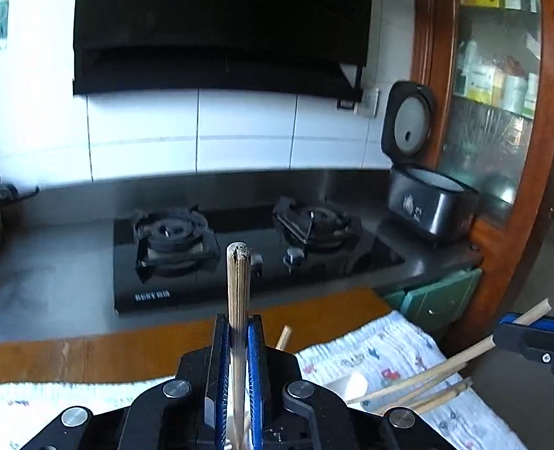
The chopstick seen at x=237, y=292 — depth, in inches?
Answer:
approximately 4.3 in
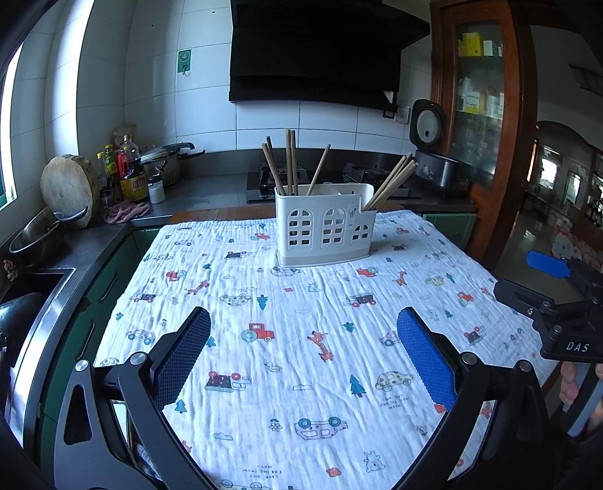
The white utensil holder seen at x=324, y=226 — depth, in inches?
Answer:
approximately 16.4 in
